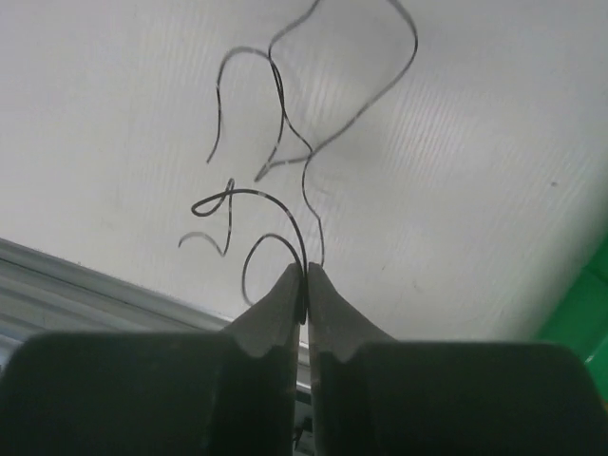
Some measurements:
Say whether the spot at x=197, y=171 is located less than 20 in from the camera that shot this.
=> Yes
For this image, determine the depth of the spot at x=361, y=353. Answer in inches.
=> 1.3 in
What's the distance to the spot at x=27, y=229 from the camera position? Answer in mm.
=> 306 mm
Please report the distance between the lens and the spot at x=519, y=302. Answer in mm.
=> 271 mm
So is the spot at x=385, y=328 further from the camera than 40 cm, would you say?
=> No
